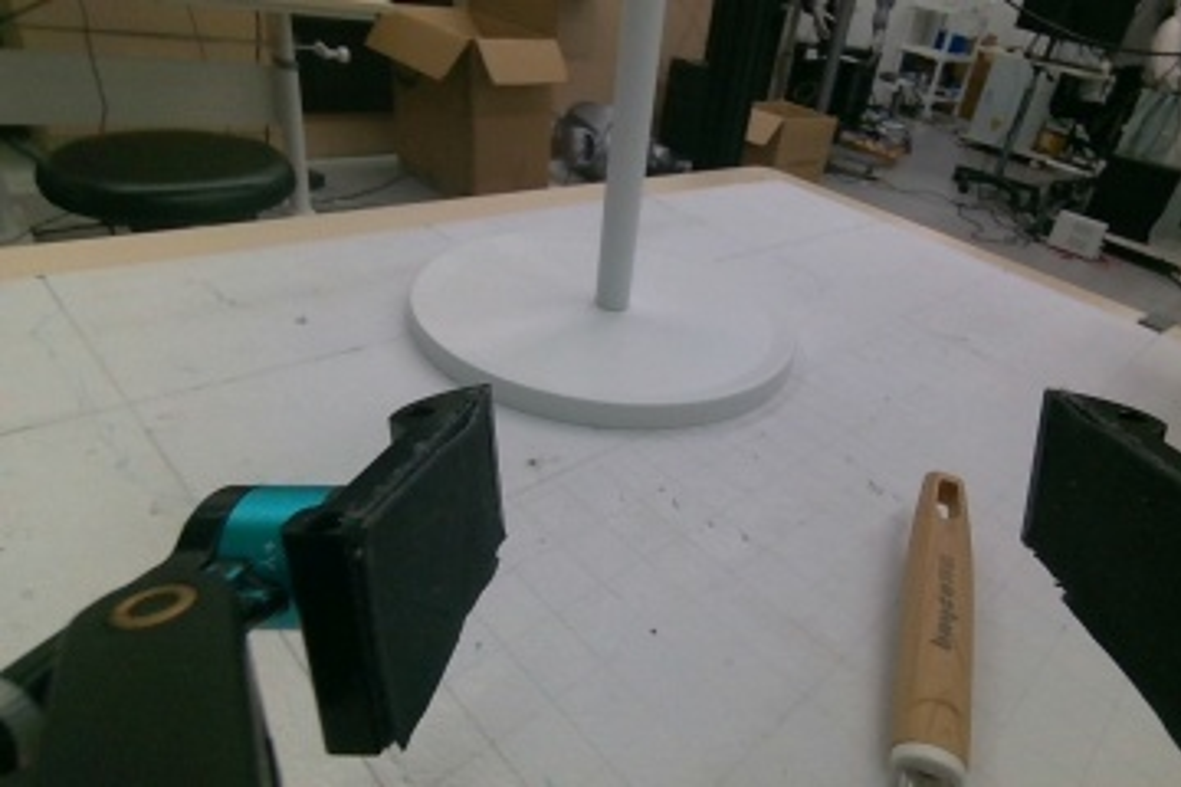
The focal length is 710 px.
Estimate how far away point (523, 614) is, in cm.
21.9
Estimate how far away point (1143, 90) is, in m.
3.24
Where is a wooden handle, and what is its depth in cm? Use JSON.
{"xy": [930, 752], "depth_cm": 18.5}
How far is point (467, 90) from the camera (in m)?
2.02
